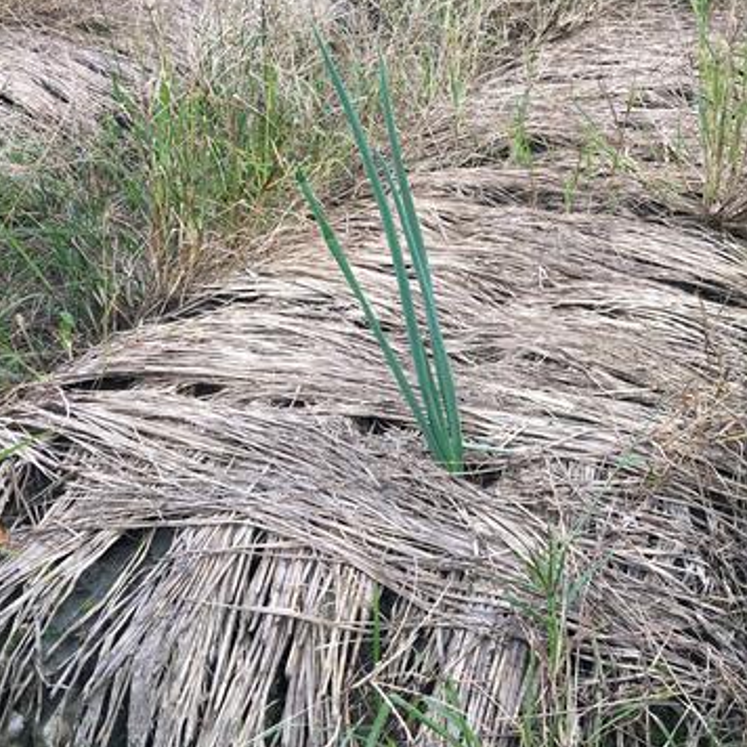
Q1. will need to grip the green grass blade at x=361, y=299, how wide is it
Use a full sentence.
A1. The green grass blade at x=361, y=299 has a width of 0.01 m.

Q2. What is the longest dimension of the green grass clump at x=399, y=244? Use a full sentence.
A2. From one end to the other, the green grass clump at x=399, y=244 is roughly 0.44 m.

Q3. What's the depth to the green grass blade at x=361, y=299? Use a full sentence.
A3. Along the camera's viewing axis, the green grass blade at x=361, y=299 is 1.54 m out.

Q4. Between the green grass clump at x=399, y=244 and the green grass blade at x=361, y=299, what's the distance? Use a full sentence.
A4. Measured point to point, the green grass clump at x=399, y=244 and the green grass blade at x=361, y=299 are 0.10 m apart.

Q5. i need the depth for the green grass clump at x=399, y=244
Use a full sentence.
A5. The range from the camera to the green grass clump at x=399, y=244 is 1.61 m.

